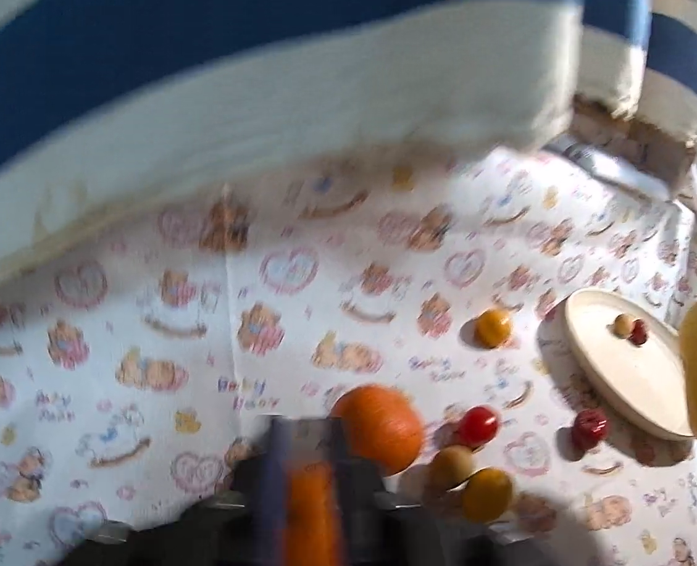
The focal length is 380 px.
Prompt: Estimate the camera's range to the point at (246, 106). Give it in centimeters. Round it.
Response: 12 cm.

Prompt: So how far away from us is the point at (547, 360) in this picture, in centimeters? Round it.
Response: 28 cm.

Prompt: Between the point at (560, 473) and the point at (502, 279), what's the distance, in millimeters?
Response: 158 mm.

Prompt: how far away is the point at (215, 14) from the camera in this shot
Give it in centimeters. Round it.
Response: 10 cm.

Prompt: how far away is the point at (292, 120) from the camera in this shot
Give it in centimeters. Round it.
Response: 13 cm.

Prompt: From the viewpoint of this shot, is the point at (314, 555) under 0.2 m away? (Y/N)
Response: Y.

